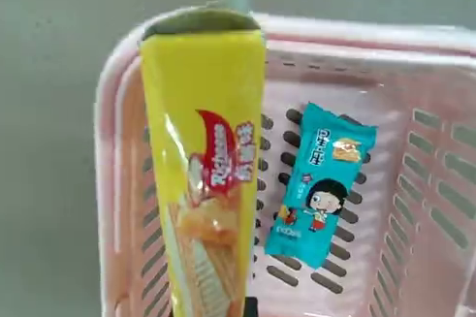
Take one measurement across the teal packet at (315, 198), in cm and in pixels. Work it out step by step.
Actual size ≈ 11.6 cm
Edge pixels: (296, 257), (342, 120)
Size in the image = √((342 - 296)² + (257 - 120)²) = 145 px
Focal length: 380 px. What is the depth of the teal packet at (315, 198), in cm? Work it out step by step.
Depth = focal length · actual size / size in the image = 380 · 11.6 / 145 = 30.4 cm
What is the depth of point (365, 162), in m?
0.31
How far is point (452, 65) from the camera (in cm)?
14.3
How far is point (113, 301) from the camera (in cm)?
20.9
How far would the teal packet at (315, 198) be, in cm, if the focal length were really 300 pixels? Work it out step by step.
Depth = focal length · actual size / size in the image = 300 · 11.6 / 145 = 24.0 cm
